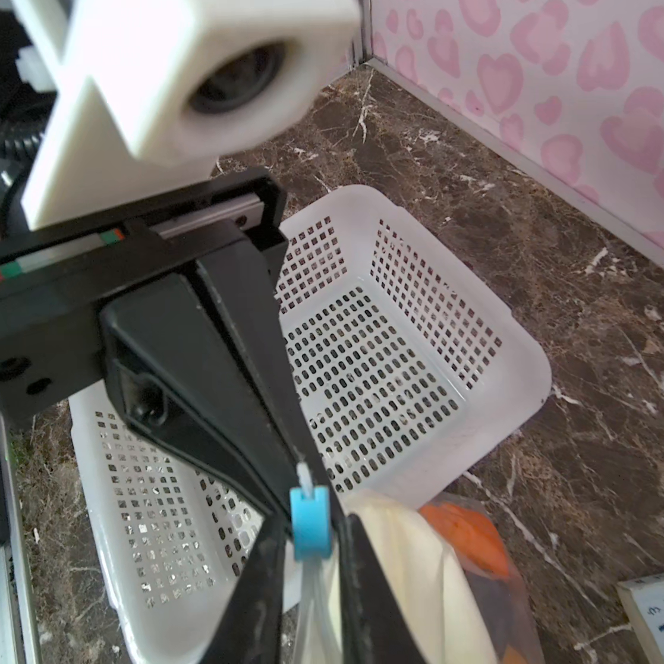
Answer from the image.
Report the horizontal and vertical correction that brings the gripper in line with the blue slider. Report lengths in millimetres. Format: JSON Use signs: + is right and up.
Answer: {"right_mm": 1, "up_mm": 3}
